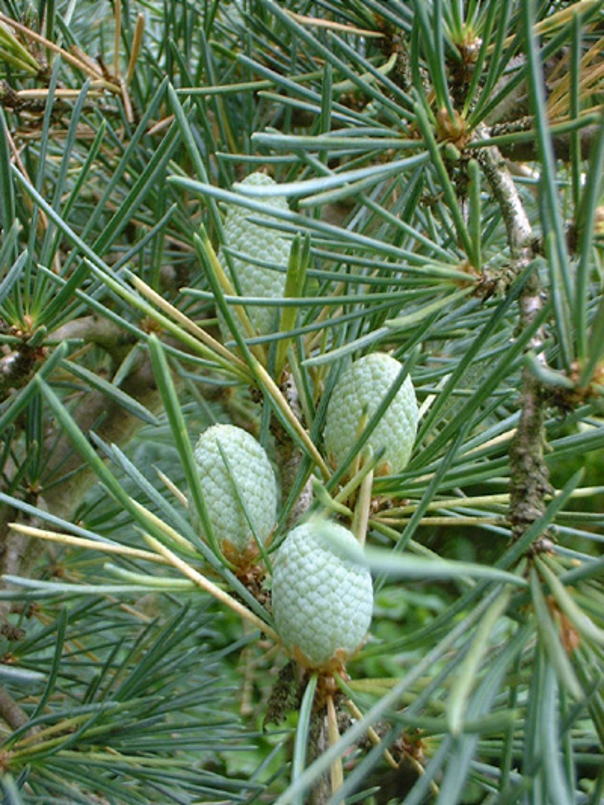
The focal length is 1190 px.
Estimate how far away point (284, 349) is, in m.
0.21
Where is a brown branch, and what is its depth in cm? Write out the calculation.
Location: (532, 390)
Edge pixels: (496, 148), (532, 523)
Size in pixels = √((532 - 496)² + (523 - 148)²) = 377 px
Real size ≈ 5.4 cm
Distance from the camera = focal length · real size / size in pixels = 1190 · 5.4 / 377 = 17.0 cm
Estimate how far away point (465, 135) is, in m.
0.20
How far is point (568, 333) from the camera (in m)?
0.16
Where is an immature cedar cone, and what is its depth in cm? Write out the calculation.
Location: (257, 251)
Edge pixels: (254, 174), (261, 334)
Size in pixels = √((261 - 254)² + (334 - 174)²) = 160 px
Real size ≈ 2.9 cm
Distance from the camera = focal length · real size / size in pixels = 1190 · 2.9 / 160 = 21.6 cm
